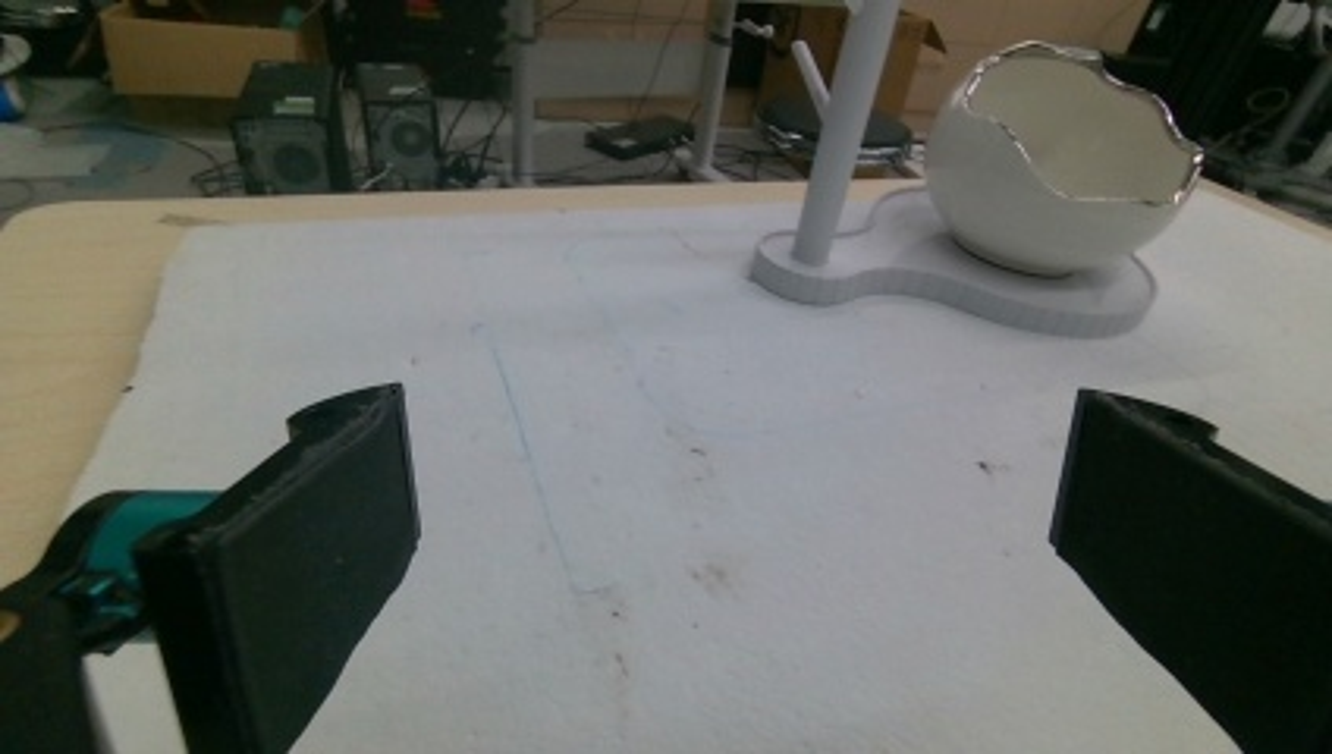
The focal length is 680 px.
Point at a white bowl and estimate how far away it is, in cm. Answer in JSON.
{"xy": [1060, 161], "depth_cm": 42.7}
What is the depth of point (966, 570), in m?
0.226
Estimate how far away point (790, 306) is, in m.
0.352
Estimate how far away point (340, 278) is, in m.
0.320
